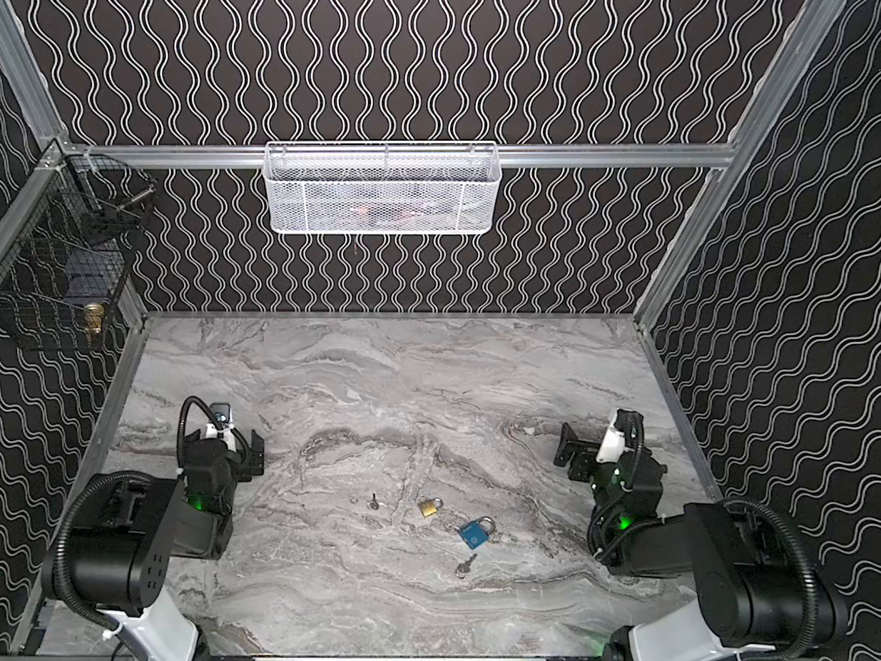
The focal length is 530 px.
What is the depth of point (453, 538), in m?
0.901
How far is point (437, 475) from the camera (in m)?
0.974
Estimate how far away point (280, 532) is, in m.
0.907
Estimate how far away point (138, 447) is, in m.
1.009
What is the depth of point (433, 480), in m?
0.966
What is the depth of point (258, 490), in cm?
95.6
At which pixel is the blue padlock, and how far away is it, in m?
(477, 533), 0.899 m
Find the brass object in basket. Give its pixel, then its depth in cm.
(93, 310), 82.6 cm
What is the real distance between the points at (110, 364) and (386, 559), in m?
0.730
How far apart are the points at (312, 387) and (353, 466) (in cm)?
19.9
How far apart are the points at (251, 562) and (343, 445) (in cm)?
26.4
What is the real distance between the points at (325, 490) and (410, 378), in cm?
30.2
